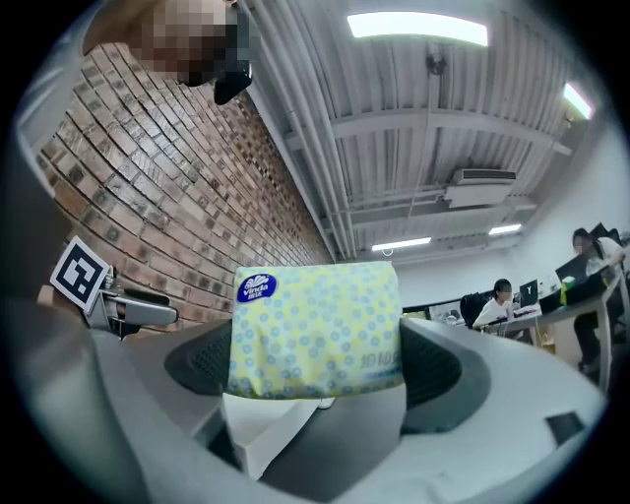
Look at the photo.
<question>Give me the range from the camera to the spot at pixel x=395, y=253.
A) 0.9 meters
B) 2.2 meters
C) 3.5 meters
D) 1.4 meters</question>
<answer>C</answer>
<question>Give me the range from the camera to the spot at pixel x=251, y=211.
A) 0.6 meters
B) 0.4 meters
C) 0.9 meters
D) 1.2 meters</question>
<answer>C</answer>
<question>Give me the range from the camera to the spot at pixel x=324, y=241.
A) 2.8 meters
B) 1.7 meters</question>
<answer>A</answer>
